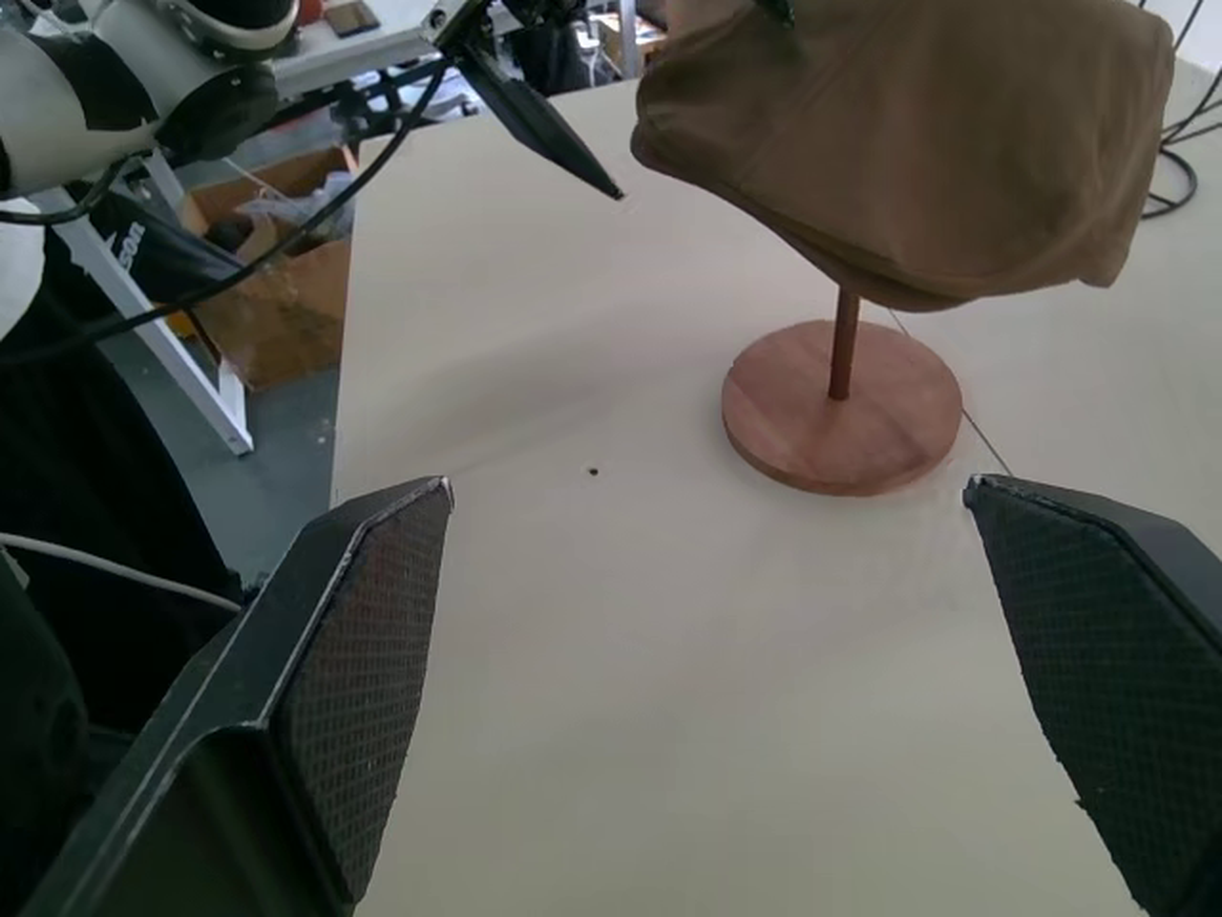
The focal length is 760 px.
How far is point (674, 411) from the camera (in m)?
0.483
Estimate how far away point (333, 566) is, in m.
0.070
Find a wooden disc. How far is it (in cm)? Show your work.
Location: (867, 444)
Edges: (722, 402), (960, 414)
Span in the image = sqrt((960 - 722)**2 + (414 - 402)**2) = 238 px
True span ~ 13.8 cm
Distance from the camera = focal length * true span / span in the image = 760 * 13.8 / 238 = 44.1 cm
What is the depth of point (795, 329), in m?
0.503
